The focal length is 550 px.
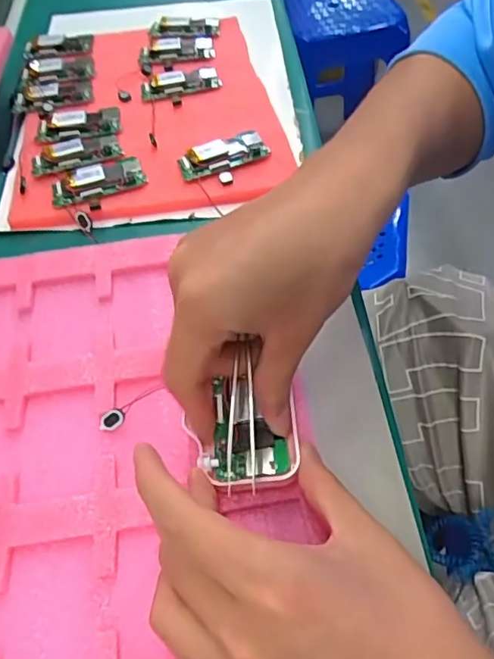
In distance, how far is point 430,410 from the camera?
486mm

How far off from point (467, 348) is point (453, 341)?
0.047ft

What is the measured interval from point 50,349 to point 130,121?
0.239 m

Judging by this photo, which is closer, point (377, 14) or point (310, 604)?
point (310, 604)

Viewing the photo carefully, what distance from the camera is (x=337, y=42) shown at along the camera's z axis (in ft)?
3.833

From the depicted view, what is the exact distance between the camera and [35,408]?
0.324 metres

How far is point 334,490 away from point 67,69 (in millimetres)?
475

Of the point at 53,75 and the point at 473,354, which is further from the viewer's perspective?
the point at 53,75

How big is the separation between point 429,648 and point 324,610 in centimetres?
4.0

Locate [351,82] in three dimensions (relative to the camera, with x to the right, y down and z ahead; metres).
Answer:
(0.286, -0.676, 1.486)

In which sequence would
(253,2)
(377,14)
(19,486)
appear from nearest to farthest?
(19,486) → (253,2) → (377,14)

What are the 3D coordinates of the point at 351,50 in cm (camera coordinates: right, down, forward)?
(22.9, -60.9, 118.5)

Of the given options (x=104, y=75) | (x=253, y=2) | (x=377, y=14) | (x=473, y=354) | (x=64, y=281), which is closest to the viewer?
(x=64, y=281)

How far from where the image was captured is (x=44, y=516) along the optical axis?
286mm

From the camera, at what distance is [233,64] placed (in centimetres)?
52.5

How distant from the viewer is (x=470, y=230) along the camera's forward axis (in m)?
1.715

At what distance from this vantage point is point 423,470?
511 mm

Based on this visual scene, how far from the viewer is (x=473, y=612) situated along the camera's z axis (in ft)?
1.425

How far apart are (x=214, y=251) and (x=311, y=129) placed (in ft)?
0.899

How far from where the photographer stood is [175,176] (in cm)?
43.3

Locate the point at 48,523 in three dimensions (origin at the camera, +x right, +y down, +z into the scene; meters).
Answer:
(-0.102, 0.099, 0.284)

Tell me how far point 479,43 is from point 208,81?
0.834 feet

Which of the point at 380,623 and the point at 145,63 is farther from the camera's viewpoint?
the point at 145,63
